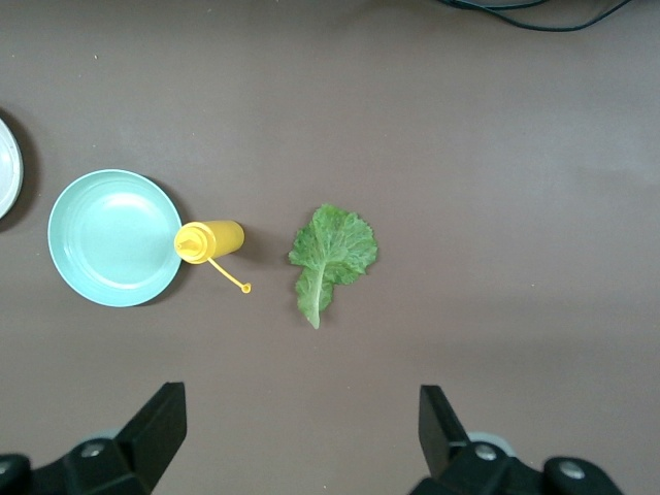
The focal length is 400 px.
Going by depth from the camera, is the point at (245, 452) the nearer one relative to the point at (112, 441)? Return a boolean.
false
What is the depth value of the point at (501, 387)?
60.3 cm
What's the distance from my viewpoint to the point at (290, 401)?
61.4 cm
